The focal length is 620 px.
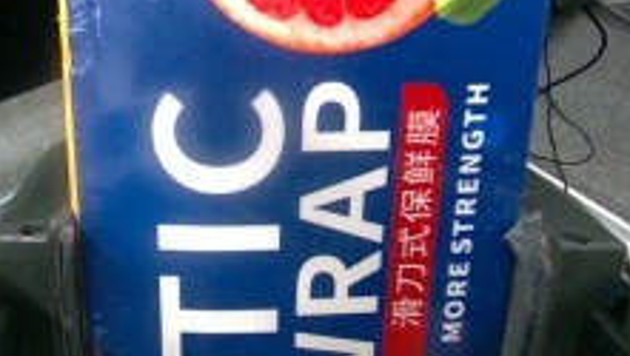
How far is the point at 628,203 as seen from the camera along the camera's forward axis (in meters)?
1.347

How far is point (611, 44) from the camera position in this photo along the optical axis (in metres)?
1.721

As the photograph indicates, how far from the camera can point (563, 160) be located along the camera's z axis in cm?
141.5

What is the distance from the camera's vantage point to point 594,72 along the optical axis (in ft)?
5.371

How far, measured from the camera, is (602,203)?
4.399 ft

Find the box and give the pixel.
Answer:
[306,152]
